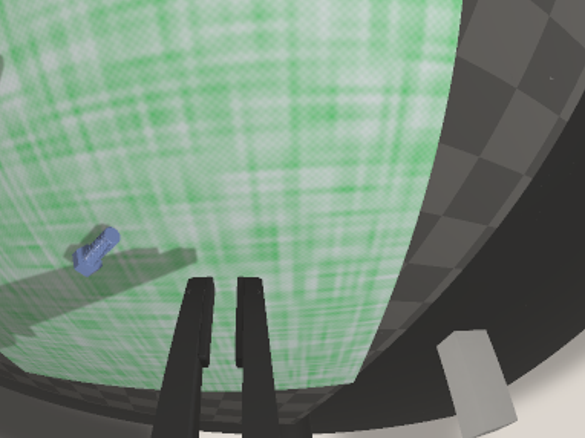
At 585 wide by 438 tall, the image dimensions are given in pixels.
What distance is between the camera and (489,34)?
3.34 inches

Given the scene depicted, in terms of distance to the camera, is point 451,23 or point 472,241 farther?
point 472,241

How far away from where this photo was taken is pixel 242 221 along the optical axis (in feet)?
0.42

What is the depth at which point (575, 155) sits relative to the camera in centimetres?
112.1

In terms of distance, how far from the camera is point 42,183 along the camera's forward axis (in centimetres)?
10.6

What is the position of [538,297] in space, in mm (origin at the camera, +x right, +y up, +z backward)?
(1831, -577, -1966)

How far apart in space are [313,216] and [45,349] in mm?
250

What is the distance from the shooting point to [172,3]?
0.241 ft

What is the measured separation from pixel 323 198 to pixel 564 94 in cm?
11.3

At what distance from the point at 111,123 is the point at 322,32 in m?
0.07

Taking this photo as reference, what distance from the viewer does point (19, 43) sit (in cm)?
7.0

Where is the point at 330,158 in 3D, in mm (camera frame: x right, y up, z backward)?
(13, 21, -113)

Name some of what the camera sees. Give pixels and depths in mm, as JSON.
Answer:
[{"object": "bolt", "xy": [95, 251], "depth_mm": 121}]

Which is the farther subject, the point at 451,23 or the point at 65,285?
the point at 65,285

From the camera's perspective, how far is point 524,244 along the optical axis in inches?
58.89

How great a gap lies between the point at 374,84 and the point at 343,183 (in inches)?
1.51

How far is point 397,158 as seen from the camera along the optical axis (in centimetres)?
11.5
